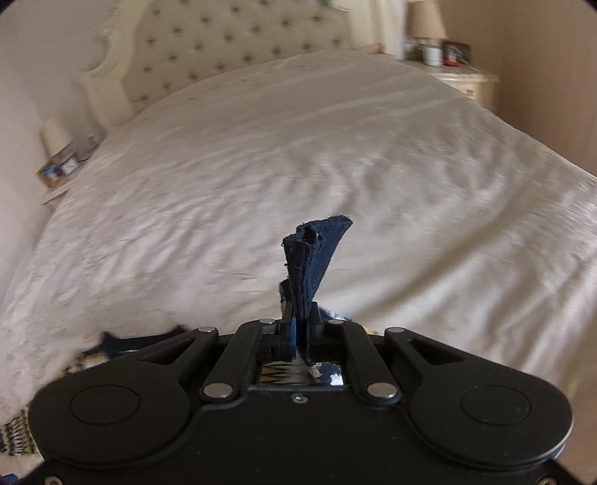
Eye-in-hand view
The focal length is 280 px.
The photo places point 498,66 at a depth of 116 centimetres.
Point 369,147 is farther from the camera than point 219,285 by 14 centimetres.
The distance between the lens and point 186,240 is 52 centimetres.
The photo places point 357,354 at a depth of 7 centimetres.
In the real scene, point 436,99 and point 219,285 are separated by 77 centimetres, point to point.
